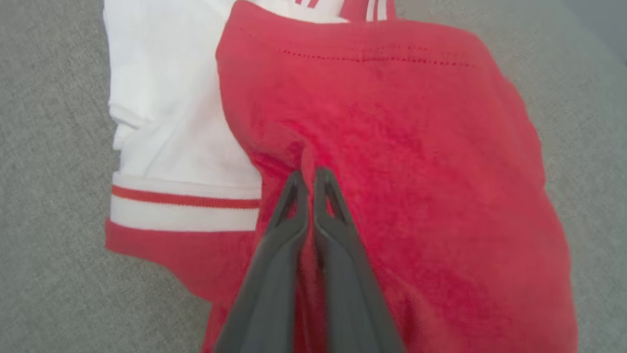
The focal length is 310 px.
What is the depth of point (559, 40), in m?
0.216
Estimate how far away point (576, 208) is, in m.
0.167
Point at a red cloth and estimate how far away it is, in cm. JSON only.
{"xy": [380, 101], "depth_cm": 12.7}
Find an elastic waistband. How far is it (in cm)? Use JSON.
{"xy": [405, 41], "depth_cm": 13.0}
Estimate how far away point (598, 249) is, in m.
0.161
